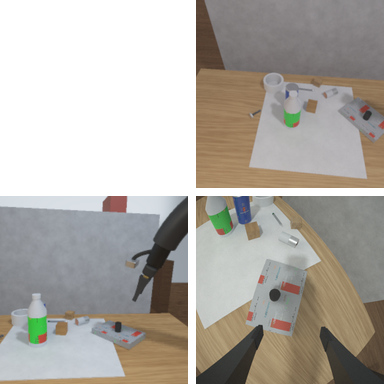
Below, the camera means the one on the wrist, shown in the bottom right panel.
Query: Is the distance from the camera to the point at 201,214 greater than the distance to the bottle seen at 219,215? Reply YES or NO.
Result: YES.
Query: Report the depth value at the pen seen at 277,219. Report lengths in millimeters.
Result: Approximately 343 millimeters.
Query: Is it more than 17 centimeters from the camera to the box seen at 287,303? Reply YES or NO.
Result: YES.
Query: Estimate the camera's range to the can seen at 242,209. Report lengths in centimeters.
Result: Approximately 25.1 centimeters.
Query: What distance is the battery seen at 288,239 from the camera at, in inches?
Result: Approximately 12.0 inches.
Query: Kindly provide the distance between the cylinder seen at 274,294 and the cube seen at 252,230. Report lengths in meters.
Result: Approximately 0.215 meters.
